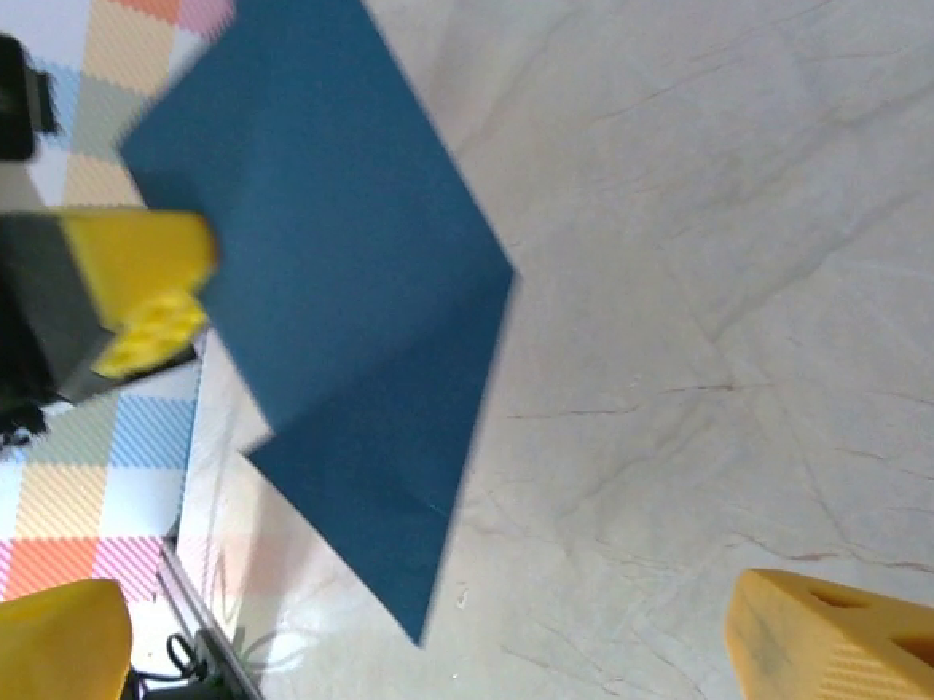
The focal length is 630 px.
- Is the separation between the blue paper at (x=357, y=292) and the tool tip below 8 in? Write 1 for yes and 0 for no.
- 1
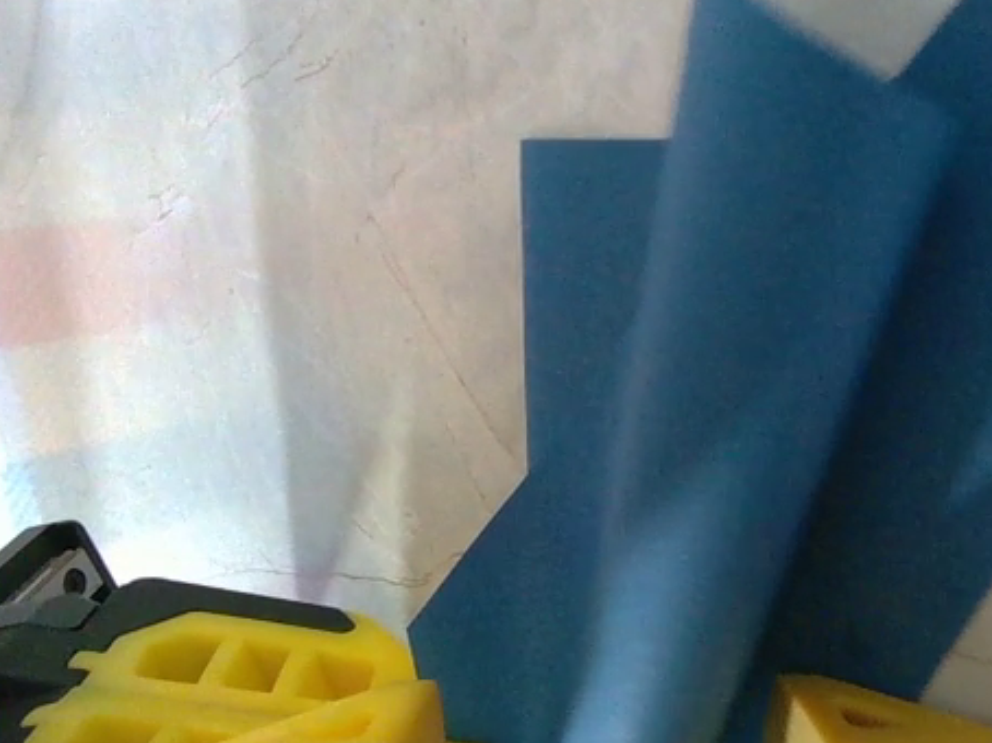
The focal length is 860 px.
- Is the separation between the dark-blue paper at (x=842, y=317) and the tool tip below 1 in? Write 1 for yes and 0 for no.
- 0
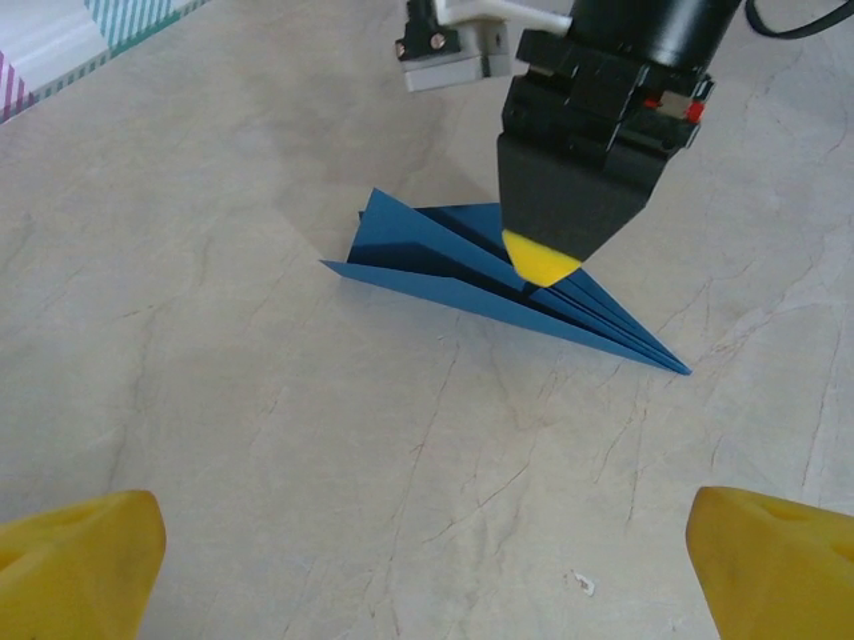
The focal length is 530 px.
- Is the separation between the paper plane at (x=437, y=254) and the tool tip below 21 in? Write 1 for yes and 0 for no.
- 1
